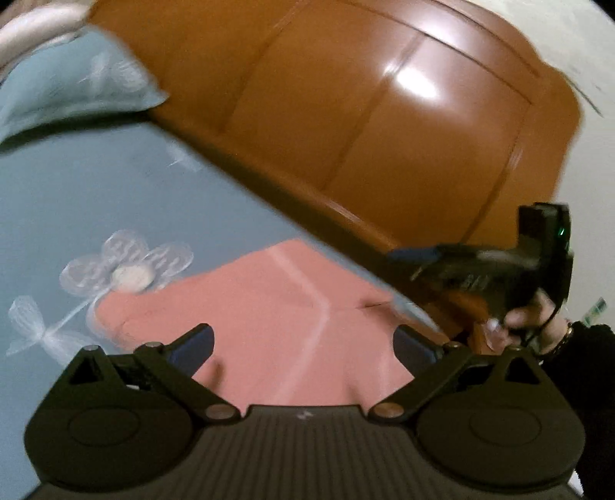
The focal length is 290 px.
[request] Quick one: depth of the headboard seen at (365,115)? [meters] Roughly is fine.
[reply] 0.44 meters
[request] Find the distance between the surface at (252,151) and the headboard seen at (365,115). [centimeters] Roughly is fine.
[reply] 23 centimeters
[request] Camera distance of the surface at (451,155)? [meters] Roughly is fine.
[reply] 0.41 meters
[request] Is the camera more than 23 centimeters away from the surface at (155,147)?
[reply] Yes
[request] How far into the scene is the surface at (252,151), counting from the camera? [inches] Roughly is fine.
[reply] 21 inches
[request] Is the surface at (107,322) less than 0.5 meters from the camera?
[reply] Yes
